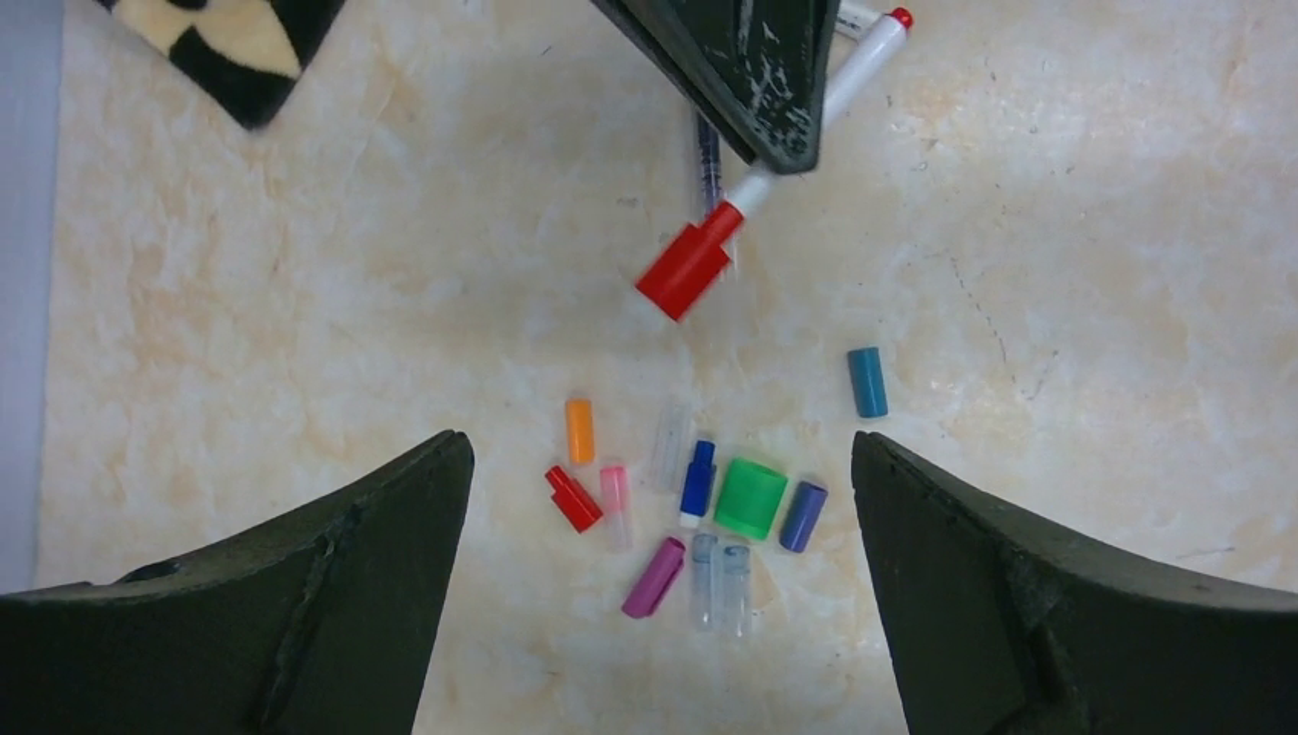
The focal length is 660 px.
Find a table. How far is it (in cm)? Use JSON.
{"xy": [306, 231], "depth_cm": 37.1}
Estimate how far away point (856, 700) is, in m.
0.295
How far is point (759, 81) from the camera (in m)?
0.157
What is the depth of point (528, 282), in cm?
33.6
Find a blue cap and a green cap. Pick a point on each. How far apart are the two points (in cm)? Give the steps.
Blue cap: pixel (868, 380), depth ≈ 28.5 cm
Green cap: pixel (750, 498), depth ≈ 29.3 cm
Offset across the image ≈ 7.2 cm
Depth offset = 29.3 - 28.5 = 0.8 cm
Straight-line distance = √(offset across the image² + depth offset²) = √(7.2² + 0.8²) = 7.2 cm
